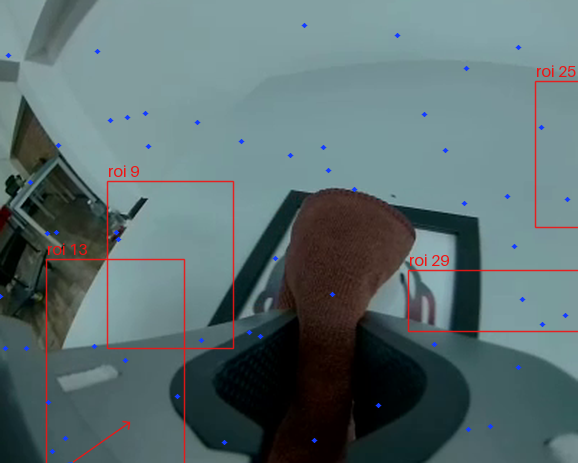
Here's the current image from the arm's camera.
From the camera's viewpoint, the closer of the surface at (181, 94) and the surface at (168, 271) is the surface at (168, 271).
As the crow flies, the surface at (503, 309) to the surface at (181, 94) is 104.9 cm.
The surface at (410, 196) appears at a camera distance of 15.4 cm.
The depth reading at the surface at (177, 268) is 19.4 cm.
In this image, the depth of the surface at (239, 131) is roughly 32.4 cm.
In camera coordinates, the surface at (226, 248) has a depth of 18.7 cm.
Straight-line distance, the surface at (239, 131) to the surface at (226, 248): 22.0 cm.
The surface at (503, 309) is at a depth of 8.8 cm.
